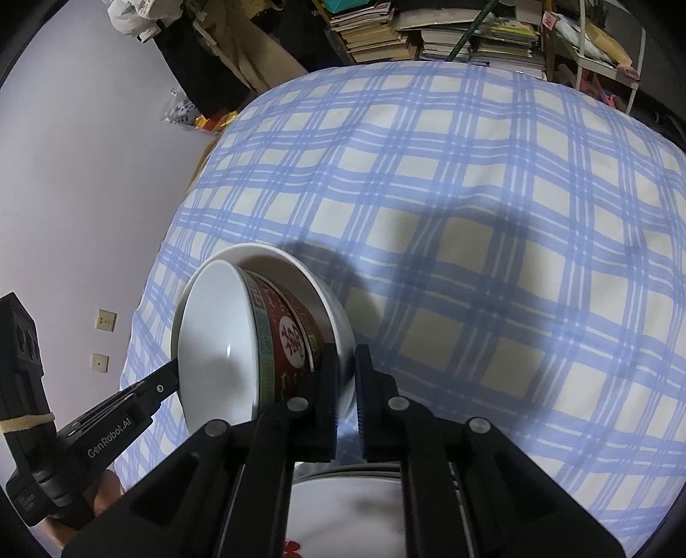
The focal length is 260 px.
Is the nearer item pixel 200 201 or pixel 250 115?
pixel 200 201

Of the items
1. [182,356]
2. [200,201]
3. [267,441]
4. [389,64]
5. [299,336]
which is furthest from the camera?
[200,201]

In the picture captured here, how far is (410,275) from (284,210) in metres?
0.12

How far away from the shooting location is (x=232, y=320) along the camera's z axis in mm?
166

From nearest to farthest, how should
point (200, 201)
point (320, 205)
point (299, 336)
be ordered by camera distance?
point (299, 336)
point (320, 205)
point (200, 201)

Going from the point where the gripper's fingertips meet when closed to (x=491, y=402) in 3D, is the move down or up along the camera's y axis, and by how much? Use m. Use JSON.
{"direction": "down", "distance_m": 0.027}

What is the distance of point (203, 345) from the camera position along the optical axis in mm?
163

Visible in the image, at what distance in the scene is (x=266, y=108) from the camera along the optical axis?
30.5 centimetres

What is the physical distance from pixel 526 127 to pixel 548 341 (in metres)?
0.16

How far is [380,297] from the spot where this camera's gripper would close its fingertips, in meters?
0.05

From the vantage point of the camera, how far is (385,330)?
151 millimetres

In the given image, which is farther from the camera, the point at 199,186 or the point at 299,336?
the point at 199,186

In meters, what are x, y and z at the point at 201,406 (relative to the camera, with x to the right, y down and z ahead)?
(-0.094, 0.081, 0.144)

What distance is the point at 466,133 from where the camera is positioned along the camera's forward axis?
163mm

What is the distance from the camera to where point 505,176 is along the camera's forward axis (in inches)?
5.53

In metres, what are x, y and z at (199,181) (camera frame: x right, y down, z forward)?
(-0.211, -0.152, 0.330)

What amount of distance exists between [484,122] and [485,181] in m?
0.06

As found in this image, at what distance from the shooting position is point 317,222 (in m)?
0.19

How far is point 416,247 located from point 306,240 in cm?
8.1

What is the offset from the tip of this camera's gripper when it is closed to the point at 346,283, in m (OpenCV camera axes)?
(0.001, -0.037, 0.041)

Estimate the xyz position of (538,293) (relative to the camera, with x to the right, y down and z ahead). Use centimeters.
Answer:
(10.9, 0.5, 11.8)

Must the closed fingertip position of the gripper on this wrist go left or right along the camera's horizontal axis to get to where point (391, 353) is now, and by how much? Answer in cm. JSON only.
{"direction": "right", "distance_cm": 2.7}

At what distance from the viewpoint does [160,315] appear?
27.2 centimetres

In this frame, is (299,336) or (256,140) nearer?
(299,336)

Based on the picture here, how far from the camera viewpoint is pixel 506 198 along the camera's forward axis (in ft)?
0.45

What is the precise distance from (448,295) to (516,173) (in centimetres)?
9.9

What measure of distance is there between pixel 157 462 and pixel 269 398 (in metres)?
0.30
